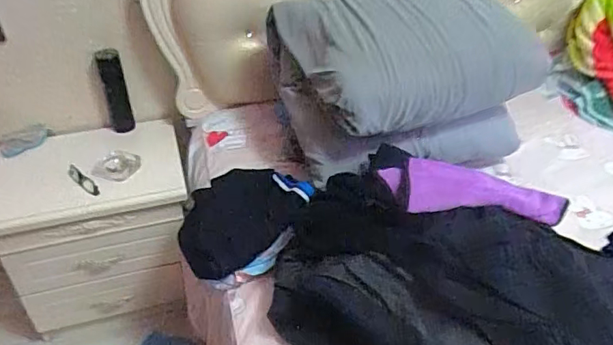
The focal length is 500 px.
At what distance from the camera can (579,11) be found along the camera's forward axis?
56.84 inches

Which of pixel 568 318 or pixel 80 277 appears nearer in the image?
pixel 568 318

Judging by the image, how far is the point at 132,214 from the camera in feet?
3.976

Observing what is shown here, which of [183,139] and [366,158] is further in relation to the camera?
[183,139]

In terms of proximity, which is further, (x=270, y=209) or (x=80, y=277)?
(x=80, y=277)

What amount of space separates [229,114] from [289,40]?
257 millimetres

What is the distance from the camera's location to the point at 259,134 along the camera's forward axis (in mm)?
1335

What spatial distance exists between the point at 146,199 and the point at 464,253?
0.764 metres

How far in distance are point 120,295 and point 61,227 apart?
261 millimetres

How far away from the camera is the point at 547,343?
733 mm

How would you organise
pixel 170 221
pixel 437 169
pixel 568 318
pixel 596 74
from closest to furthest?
1. pixel 568 318
2. pixel 437 169
3. pixel 170 221
4. pixel 596 74

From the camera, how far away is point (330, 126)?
1.020m

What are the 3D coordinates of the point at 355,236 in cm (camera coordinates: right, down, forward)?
(8.0, 10.7, 83.3)

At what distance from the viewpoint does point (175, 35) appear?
4.858ft

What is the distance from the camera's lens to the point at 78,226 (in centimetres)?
120.4

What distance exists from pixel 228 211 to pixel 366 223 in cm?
39.1

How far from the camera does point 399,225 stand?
810mm

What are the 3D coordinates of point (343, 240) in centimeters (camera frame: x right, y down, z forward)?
(6.1, 11.3, 84.2)

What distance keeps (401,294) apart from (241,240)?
40.9cm

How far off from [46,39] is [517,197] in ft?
4.149

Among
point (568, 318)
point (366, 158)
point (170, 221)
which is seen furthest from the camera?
point (170, 221)

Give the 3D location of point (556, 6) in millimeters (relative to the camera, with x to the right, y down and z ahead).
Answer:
(731, -484, 1512)

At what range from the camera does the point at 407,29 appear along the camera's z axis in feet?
3.984
